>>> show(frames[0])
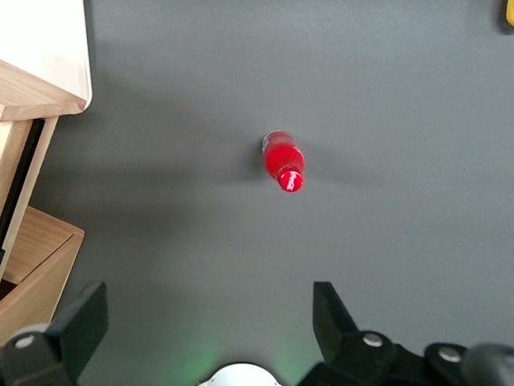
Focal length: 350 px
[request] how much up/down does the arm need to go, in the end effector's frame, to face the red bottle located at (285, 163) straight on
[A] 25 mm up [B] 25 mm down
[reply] A
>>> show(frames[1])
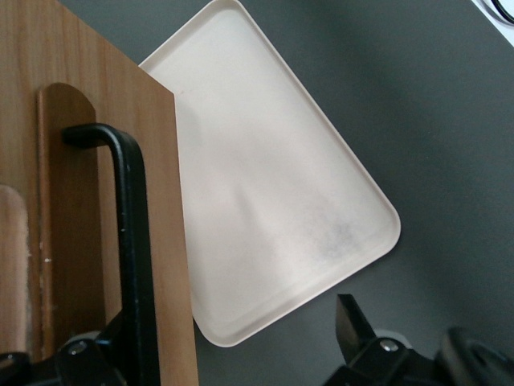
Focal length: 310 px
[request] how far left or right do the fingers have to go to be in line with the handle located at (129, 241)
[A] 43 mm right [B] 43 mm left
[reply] B
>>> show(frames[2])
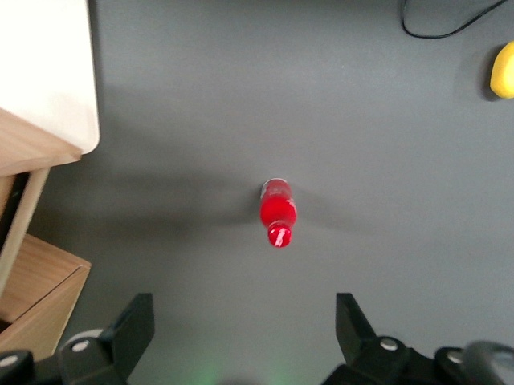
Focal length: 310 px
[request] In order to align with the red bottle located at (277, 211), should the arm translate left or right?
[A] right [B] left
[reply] A
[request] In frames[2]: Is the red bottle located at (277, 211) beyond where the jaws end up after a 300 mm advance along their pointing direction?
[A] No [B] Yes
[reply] A
